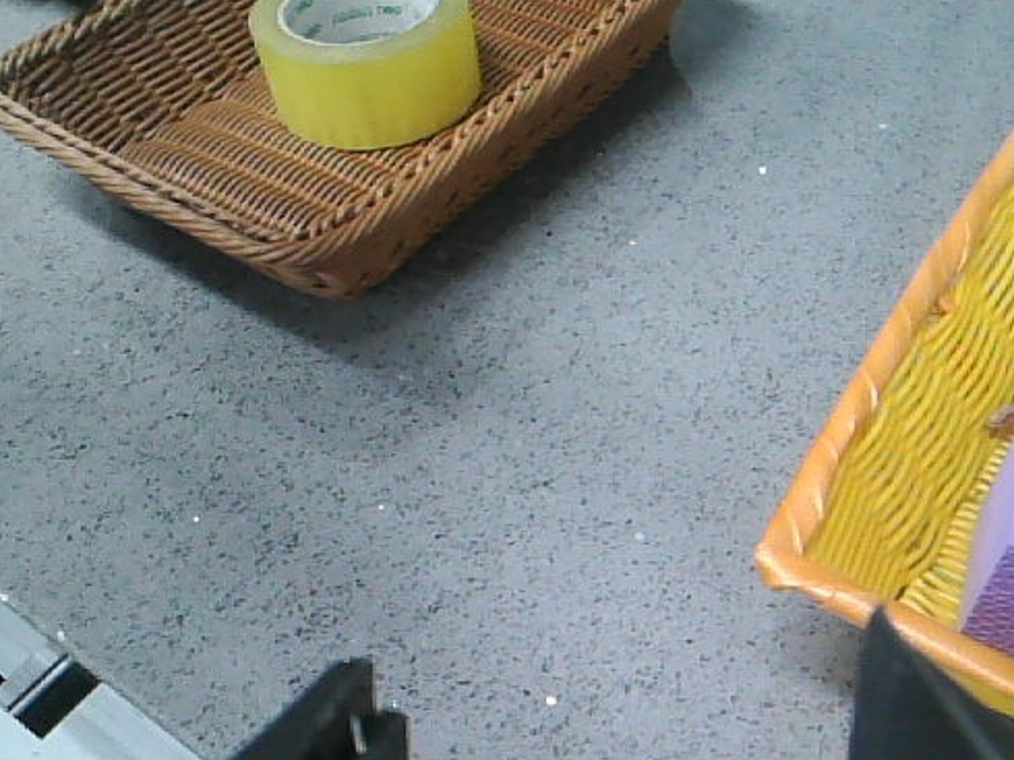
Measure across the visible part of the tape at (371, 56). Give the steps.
Actual size ~ 10.6 cm
Opposite edges: (261, 61), (476, 61)
Apparent size = 476 - 261 = 215 px
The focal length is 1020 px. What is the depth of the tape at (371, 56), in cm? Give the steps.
Distance from the camera = focal length * actual size / apparent size = 1020 * 10.6 / 215 = 50.3 cm
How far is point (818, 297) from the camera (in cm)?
45.9
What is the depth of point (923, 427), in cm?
35.1
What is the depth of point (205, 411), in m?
0.44
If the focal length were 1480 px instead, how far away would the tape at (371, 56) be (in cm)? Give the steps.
Distance from the camera = focal length * actual size / apparent size = 1480 * 10.6 / 215 = 73.0 cm
